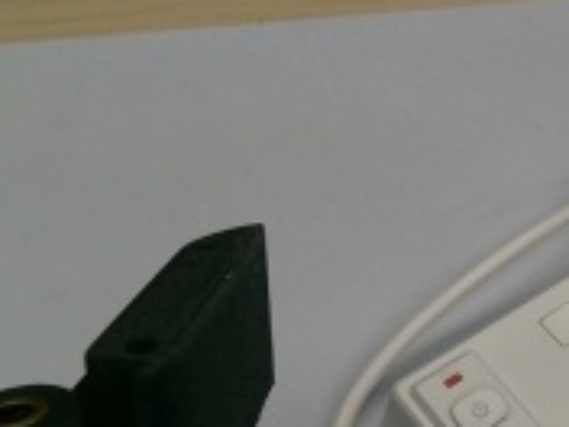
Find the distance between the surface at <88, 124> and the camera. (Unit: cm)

About 35.1 centimetres

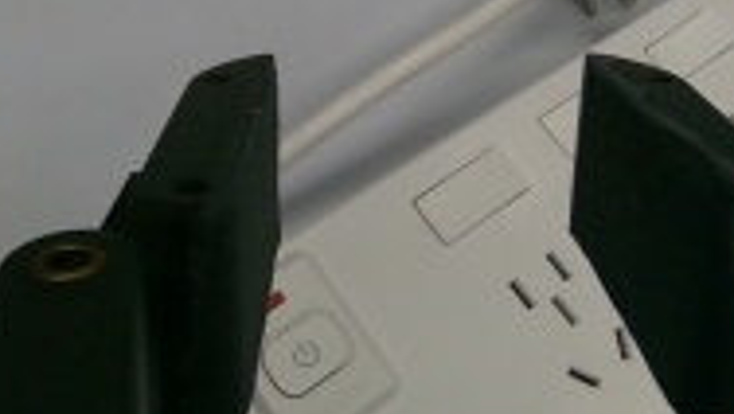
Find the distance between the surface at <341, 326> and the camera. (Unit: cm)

About 19.2 centimetres

